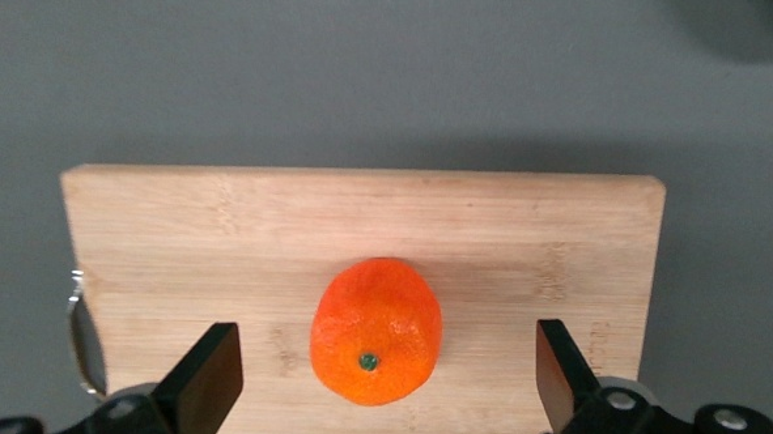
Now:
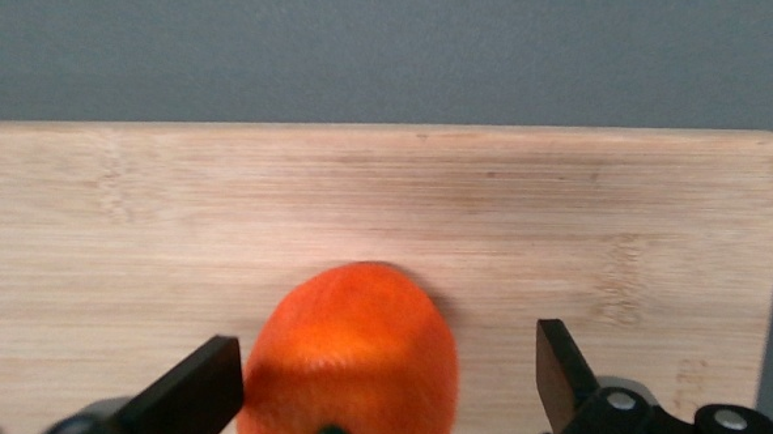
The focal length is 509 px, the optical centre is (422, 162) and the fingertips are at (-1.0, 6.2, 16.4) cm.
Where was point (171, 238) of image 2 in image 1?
[263, 243]
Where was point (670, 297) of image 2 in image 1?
[585, 282]
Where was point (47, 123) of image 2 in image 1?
[183, 168]
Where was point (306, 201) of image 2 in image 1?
[351, 221]
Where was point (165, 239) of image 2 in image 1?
[259, 244]
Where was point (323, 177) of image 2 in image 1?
[362, 205]
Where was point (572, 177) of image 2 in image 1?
[521, 207]
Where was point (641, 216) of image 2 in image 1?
[565, 231]
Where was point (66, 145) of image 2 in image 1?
[197, 184]
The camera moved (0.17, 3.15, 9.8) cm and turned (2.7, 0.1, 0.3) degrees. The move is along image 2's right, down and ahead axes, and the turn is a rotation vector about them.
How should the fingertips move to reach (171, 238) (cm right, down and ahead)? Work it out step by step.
In image 1: (263, 243)
Lens distortion: small
Without the rotation = (263, 243) rotated by (-2.7, -0.1, -0.3) degrees = (261, 269)
Disparity in x = 261 − 171 = 90 px
Pixels from centre = 261 − 422 = -161 px
Depth = (focal length × move right − pixels from centre × move ahead) / disparity = (509 × 0.17 − (-161) × 9.8) / 90 = (86.53 − (-1577.8)) / 90 = 1664.33 / 90 = 18.5 cm
Right of the camera = (x − centre x) × depth / focal length = (171 − 422) × 18.5 / 509 = -9.1 cm
Down from the camera = (y − centre y) × depth / focal length = (238 − 162) × 18.5 / 509 = 2.8 cm
From the fingertips = (right, down, depth) − fingertips = (-9.1, 2.8, 18.5) − (-1.0, 6.2, 16.4) = (-8.1, -3.4, 2.1) cm
Between the fingers? no
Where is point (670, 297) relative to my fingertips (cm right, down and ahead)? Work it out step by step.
In image 1: (585, 282)
Lens distortion: small
Without the rotation = (585, 282) rotated by (-2.7, -0.1, -0.3) degrees = (587, 307)
Disparity in x = 587 − 670 = -83 px
Pixels from centre = 587 − 422 = 165 px
Depth = (focal length × move right − pixels from centre × move ahead) / disparity = (509 × 0.17 − 165 × 9.8) / (-83) = (86.53 − 1617) / (-83) = -1530.47 / (-83) = 18.4 cm
Right of the camera = (x − centre x) × depth / focal length = (670 − 422) × 18.4 / 509 = 9.0 cm
Down from the camera = (y − centre y) × depth / focal length = (297 − 162) × 18.4 / 509 = 4.9 cm
From the fingertips = (right, down, depth) − fingertips = (9.0, 4.9, 18.4) − (-1.0, 6.2, 16.4) = (10.0, -1.3, 2.0) cm
Between the fingers? no
